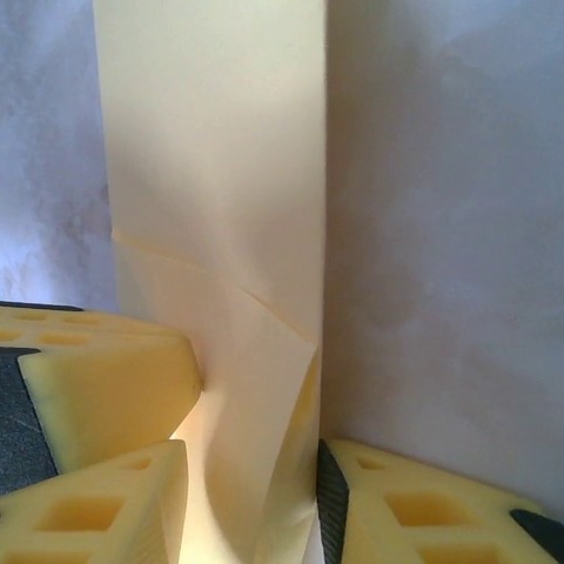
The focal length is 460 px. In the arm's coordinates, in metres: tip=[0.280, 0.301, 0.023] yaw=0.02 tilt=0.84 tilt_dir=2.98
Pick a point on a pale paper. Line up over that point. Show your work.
Pale paper: at (214, 91)
Going straight down, the gripper lands at: (261, 458)
Gap right in the picture ≈ -0.020 m
Gap up in the picture ≈ 0.070 m
Picture right, in the arm's axes = (cos(yaw), sin(yaw)) = (cos(0.02), sin(0.02)) = (1.000, 0.020)
Picture up, in the arm's axes = (-sin(yaw), cos(yaw)) = (-0.020, 1.000)
Move = gap right × picture right + gap up × picture up = -0.020 × (1.000, 0.020) + 0.070 × (-0.020, 1.000) = (-0.021, 0.070) m
Target = tip + move = (0.280, 0.301) + (-0.021, 0.070) = (0.259, 0.371) m
Length of the move = √((-0.021)² + 0.070²) = 0.073 m
Lined up before the move (within 0.02 m)? 0.073 ≥ 0.02, so no
